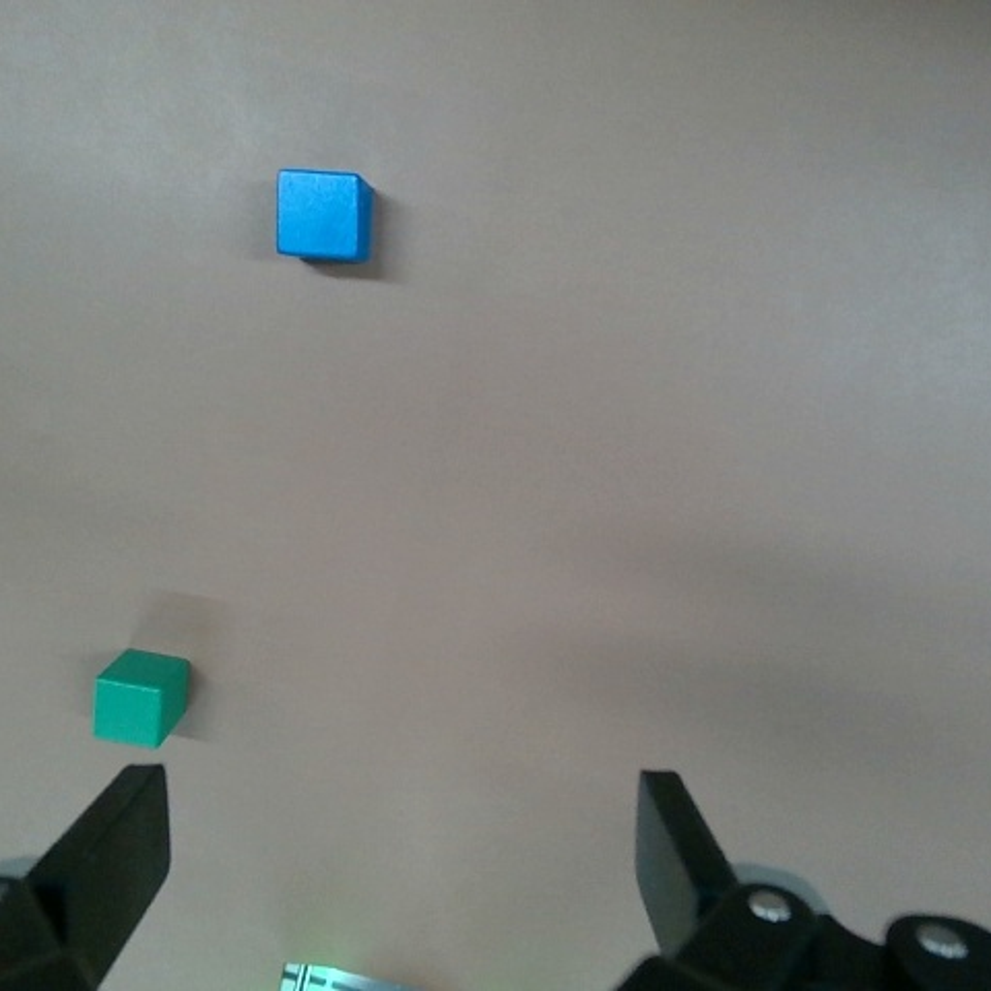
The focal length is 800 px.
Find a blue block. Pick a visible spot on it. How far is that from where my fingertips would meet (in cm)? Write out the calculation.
Where the fingertips would meet: pixel (411, 789), depth ≈ 16.4 cm
Blue block: pixel (323, 226), depth ≈ 48.2 cm
Ahead = object depth - fingertip depth = 48.2 - 16.4 = 31.8 cm
Right of the fingertips ≈ -7.4 cm
Down from the fingertips ≈ -22.5 cm
Distance = sqrt(ahead^2 + right^2 + down^2) = sqrt(31.8^2 + (-7.4)^2 + (-22.5)^2) = 39.7 cm
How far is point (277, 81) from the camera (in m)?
0.50
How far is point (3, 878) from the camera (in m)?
0.11
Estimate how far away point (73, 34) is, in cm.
50.1
